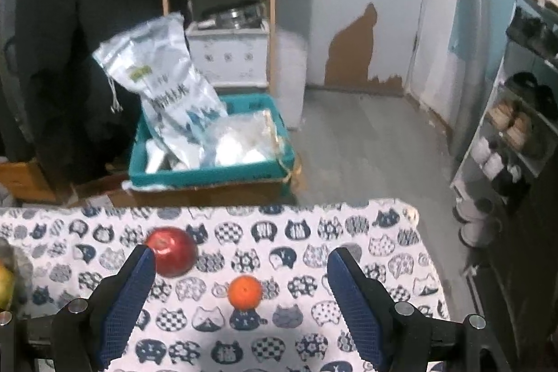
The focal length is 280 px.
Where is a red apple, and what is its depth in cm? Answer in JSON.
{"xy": [172, 251], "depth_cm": 34.2}
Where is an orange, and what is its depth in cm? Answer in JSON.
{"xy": [245, 292], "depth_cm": 32.1}
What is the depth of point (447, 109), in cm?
126.4
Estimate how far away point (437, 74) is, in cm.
126.7
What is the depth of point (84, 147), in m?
0.705
